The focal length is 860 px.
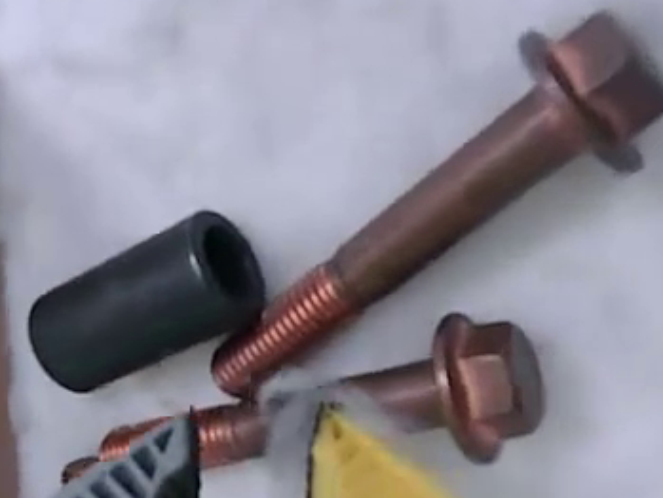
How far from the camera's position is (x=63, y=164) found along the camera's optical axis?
148 mm

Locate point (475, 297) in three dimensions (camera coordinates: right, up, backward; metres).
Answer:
(0.021, -0.007, -0.129)

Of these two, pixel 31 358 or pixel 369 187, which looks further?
pixel 31 358

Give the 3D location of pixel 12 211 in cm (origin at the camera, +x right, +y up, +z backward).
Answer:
(-5.8, 0.7, -15.3)

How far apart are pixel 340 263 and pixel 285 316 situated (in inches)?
0.49

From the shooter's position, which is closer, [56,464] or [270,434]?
[270,434]

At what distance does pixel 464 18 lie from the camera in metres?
0.12

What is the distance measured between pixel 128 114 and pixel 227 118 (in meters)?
0.02

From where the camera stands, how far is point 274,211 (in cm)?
13.7

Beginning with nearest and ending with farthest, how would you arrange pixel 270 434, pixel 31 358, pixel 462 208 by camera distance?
pixel 462 208, pixel 270 434, pixel 31 358

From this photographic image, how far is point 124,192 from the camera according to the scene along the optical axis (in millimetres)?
145

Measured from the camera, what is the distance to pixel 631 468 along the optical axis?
5.00 inches

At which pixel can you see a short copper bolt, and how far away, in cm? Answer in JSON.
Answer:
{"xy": [464, 386], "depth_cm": 11.9}

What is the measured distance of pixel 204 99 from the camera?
13.6cm

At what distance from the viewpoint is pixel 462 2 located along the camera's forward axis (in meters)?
0.12

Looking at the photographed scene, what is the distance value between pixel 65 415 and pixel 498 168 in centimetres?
9.6

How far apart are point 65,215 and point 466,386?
77 mm

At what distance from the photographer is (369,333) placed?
0.14 metres

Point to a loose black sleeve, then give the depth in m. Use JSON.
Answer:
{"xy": [145, 303], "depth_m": 0.130}

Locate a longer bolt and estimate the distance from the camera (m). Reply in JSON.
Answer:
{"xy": [464, 194], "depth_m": 0.115}
